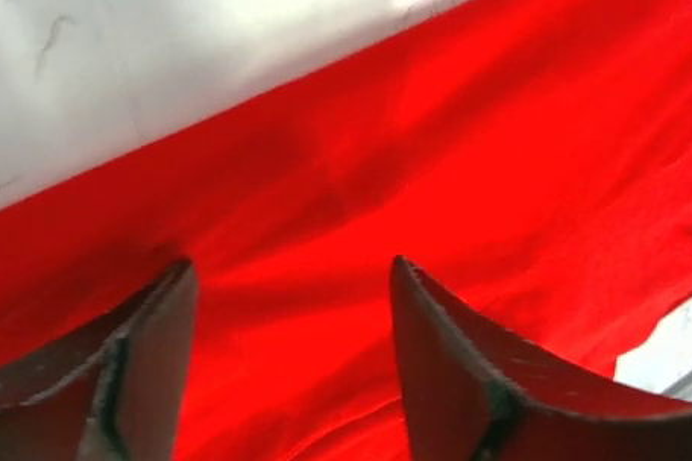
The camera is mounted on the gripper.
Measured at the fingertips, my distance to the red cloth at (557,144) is 10 centimetres.
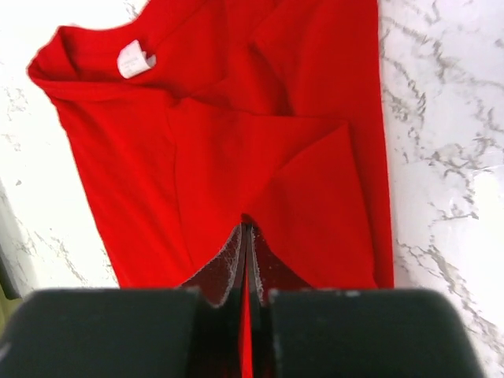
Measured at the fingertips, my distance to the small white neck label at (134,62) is 14 centimetres.
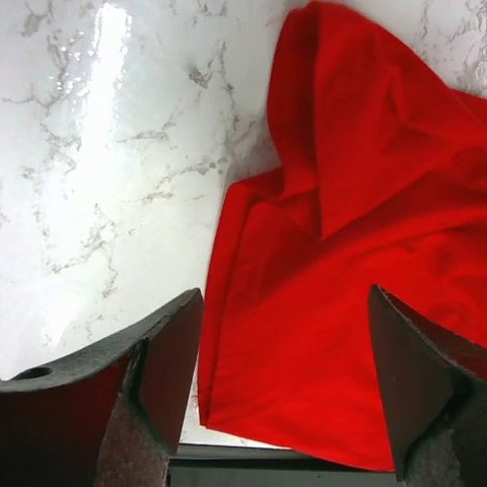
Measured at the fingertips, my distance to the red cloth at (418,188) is 13 centimetres.
